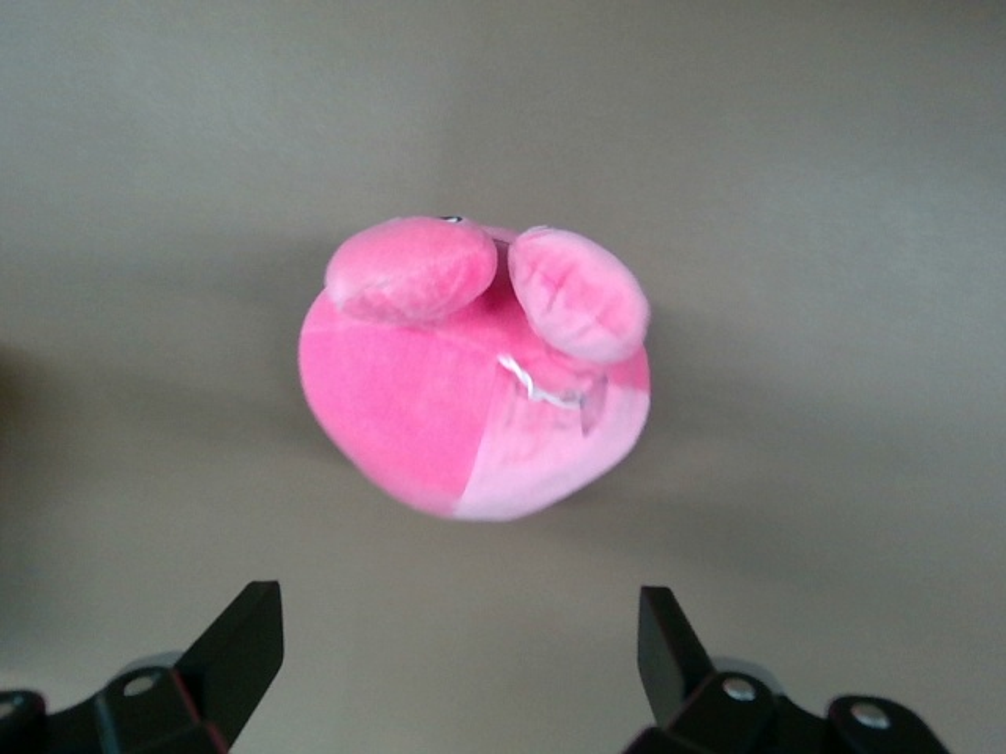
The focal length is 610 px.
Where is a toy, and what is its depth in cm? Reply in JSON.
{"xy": [477, 368], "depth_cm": 24.5}
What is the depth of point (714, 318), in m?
0.385
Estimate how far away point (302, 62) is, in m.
0.355
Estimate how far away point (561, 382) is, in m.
0.245
